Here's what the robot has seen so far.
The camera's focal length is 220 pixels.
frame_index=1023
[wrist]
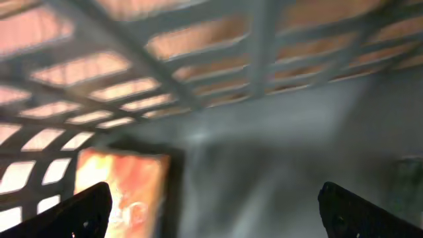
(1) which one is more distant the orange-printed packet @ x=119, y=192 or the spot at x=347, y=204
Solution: orange-printed packet @ x=119, y=192
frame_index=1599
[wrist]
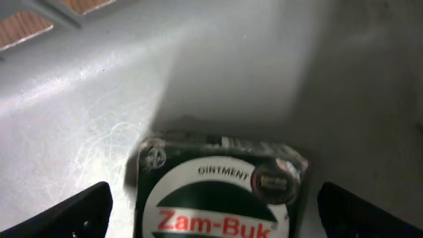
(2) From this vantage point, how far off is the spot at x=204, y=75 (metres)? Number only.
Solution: 0.102
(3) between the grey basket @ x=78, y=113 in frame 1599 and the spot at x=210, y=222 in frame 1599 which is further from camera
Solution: grey basket @ x=78, y=113 in frame 1599
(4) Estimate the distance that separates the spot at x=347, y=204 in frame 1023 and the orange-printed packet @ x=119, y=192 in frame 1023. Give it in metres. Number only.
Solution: 0.116
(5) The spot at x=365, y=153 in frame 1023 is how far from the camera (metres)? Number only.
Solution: 0.134
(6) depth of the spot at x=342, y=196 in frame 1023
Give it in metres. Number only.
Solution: 0.077
